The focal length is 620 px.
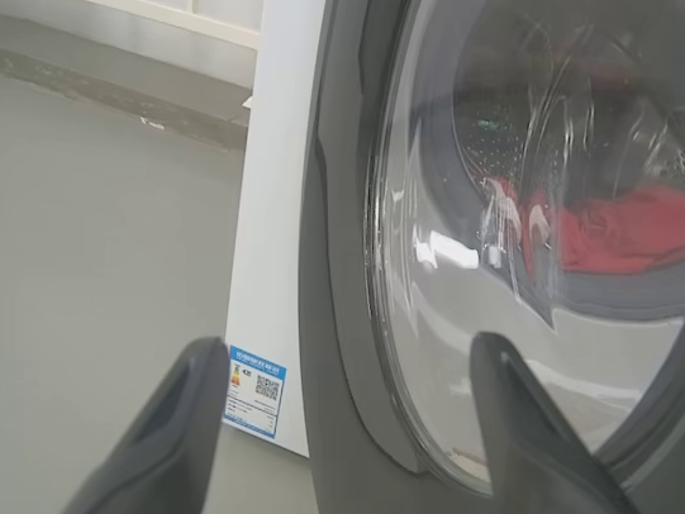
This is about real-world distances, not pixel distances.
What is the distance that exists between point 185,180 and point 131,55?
34.3 centimetres

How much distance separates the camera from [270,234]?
1.877ft

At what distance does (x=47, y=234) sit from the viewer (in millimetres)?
1017

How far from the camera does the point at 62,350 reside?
31.85 inches

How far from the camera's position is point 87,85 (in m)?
1.263

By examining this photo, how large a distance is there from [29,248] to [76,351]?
26.7 centimetres

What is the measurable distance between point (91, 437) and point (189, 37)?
88.1cm

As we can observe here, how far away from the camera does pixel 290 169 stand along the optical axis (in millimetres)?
526

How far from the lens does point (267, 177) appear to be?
0.538 meters

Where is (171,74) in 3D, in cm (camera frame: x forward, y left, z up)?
(130.0, 36.3, 38.6)

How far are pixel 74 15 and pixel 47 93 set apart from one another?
18.9 centimetres

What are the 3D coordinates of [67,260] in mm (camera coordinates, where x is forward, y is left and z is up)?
(969, 433, -6)

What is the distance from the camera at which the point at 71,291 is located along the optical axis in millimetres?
906

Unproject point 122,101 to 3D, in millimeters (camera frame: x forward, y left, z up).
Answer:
(1264, 454, 318)

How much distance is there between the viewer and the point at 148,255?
101.0cm

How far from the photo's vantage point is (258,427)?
0.695 m
